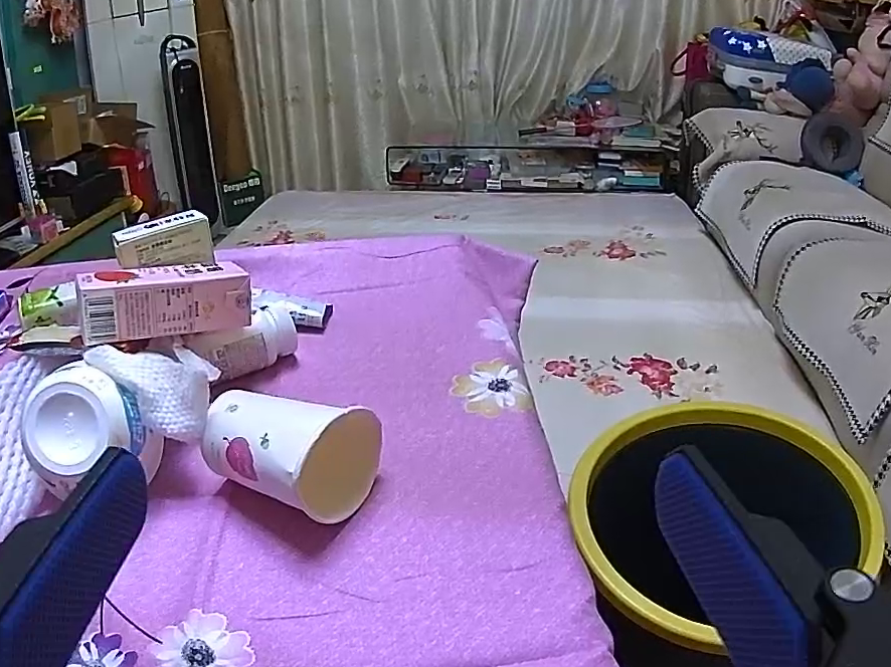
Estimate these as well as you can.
In the picture, would the paper cup at column 313, row 457 be moved right or left to get to the box at column 173, row 298? Left
To bring the box at column 173, row 298 over to the paper cup at column 313, row 457, does the robot need to move it down or up in the image? Down
